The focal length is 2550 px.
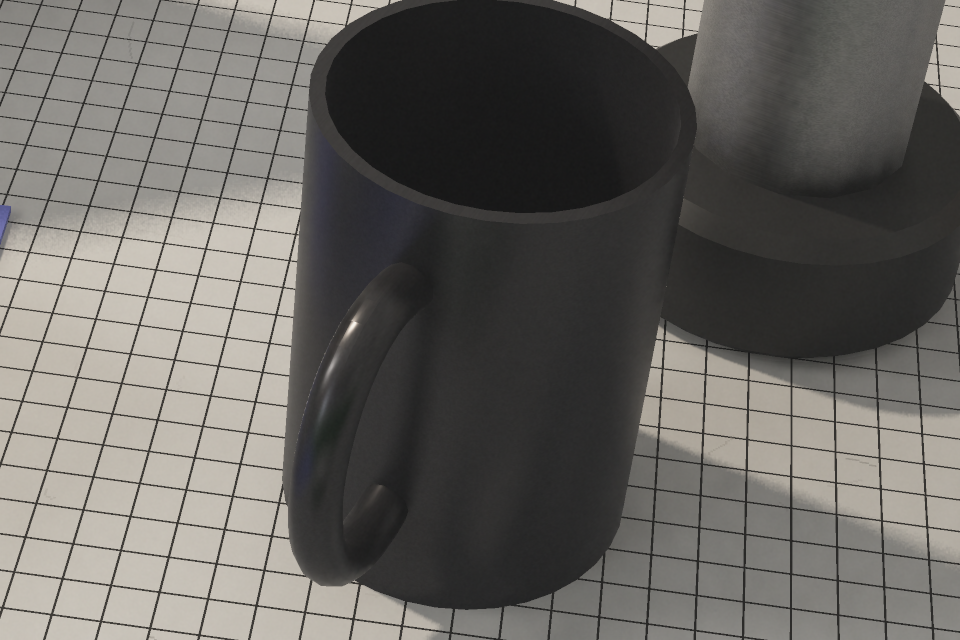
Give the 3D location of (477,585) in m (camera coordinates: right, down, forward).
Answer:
(-0.001, 0.053, 0.507)

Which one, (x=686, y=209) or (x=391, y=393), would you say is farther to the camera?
(x=686, y=209)

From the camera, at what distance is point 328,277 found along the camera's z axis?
1.559ft

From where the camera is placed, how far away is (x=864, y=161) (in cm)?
56.6

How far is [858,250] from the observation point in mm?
559

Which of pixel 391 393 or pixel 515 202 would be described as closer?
pixel 391 393

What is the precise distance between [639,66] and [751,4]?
2.45 inches

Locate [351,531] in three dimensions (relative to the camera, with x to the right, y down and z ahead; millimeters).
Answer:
(-24, 40, 484)

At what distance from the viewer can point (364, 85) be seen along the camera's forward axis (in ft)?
1.631

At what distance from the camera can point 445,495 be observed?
19.32 inches

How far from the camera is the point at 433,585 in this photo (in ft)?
1.664

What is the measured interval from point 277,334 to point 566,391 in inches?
4.34

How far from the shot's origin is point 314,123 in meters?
0.464

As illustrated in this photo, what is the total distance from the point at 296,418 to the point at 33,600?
0.063m

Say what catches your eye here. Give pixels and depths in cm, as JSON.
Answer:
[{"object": "mug", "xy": [477, 295], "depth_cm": 45.7}]

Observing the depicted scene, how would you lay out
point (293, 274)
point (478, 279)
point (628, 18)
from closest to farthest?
point (478, 279), point (293, 274), point (628, 18)

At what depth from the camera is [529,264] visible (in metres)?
0.453

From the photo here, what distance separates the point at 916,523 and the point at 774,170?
8.4 cm
